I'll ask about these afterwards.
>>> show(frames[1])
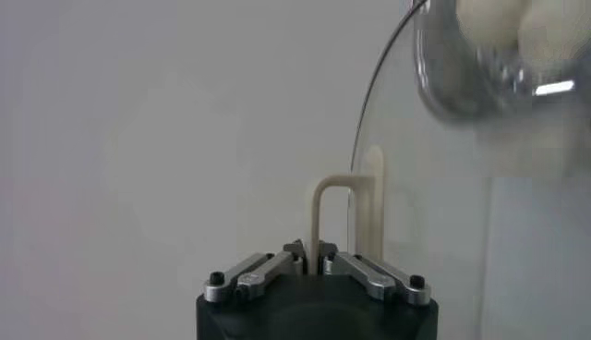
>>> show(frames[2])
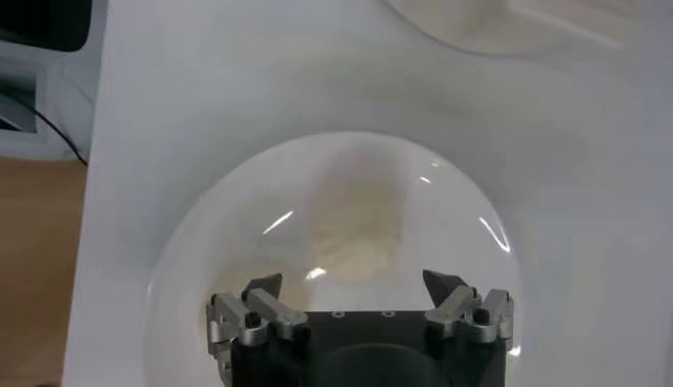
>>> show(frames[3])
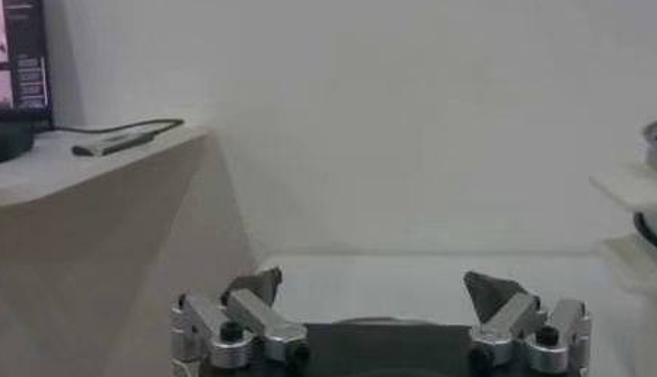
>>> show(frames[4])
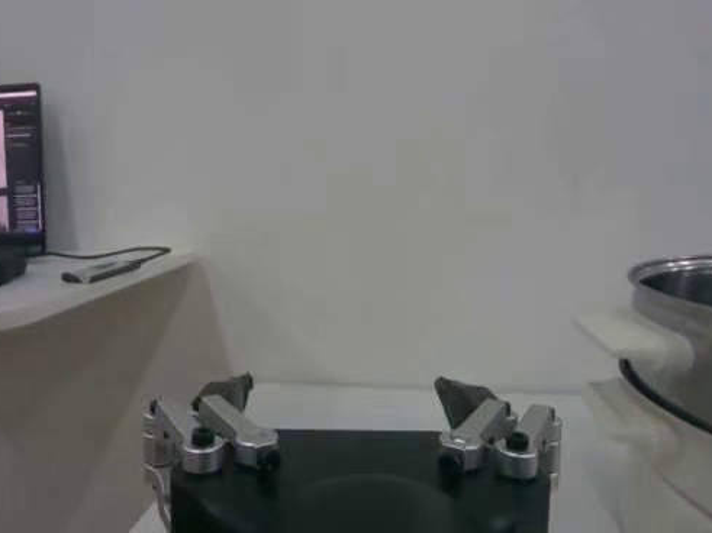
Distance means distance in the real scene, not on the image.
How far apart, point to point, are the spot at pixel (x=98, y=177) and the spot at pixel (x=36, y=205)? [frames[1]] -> 13.0 cm.
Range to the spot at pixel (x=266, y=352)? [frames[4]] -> 72.3 cm.
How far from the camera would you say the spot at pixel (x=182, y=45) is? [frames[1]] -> 54.4 cm.
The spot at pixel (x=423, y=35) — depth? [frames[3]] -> 62.3 cm.
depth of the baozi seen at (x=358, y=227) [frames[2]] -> 28.9 cm.
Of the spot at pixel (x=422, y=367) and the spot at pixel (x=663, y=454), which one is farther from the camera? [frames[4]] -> The spot at pixel (x=422, y=367).
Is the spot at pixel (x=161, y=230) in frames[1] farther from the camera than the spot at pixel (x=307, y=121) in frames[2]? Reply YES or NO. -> YES.
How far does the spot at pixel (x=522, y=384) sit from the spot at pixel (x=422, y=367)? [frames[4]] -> 13.9 cm.
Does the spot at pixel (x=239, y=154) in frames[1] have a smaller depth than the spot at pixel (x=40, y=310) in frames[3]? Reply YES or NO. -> YES.
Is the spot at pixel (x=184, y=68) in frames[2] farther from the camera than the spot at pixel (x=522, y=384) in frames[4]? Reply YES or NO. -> NO.
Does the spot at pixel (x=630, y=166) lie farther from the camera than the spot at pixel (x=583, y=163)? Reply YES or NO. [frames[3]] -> NO.
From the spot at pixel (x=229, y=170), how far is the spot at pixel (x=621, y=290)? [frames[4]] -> 55.8 cm.
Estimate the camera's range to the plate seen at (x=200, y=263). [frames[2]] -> 25.5 cm.
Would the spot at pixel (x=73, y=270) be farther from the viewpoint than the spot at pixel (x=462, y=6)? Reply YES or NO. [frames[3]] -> YES.
